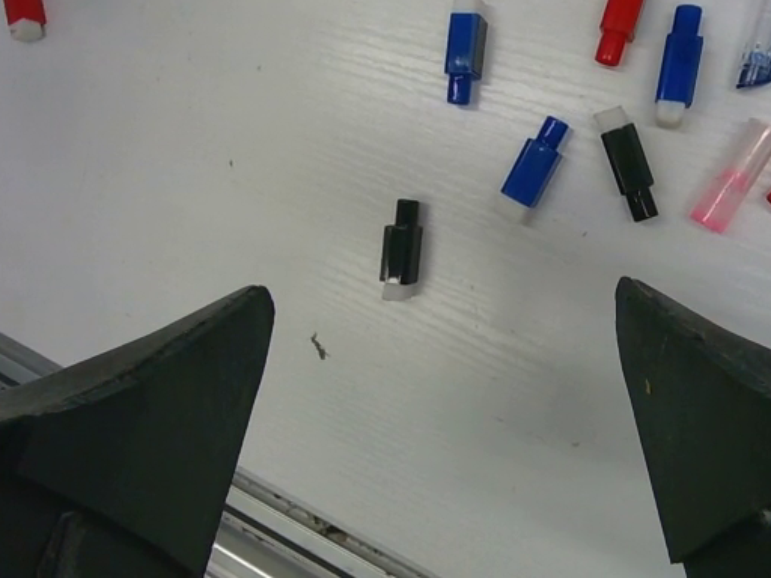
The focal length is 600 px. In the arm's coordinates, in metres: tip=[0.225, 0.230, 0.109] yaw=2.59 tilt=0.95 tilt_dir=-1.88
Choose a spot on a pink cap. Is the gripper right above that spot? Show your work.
Pink cap: pixel (719, 205)
Going straight down, the gripper lands at: (520, 278)
Gap right in the picture ≈ 0.071 m
Gap up in the picture ≈ 0.025 m
Picture right, in the arm's axes = (cos(yaw), sin(yaw)) = (cos(2.59), sin(2.59)) = (-0.852, 0.524)
Picture up, in the arm's axes = (-sin(yaw), cos(yaw)) = (-0.524, -0.852)
Move = gap right × picture right + gap up × picture up = 0.071 × (-0.852, 0.524) + 0.025 × (-0.524, -0.852) = (-0.074, 0.016) m
Target = tip + move = (0.225, 0.230) + (-0.074, 0.016) = (0.151, 0.246) m
Length of the move = √((-0.074)² + 0.016²) = 0.076 m
Lined up (within 0.02 m)? 0.076 ≥ 0.02, so no
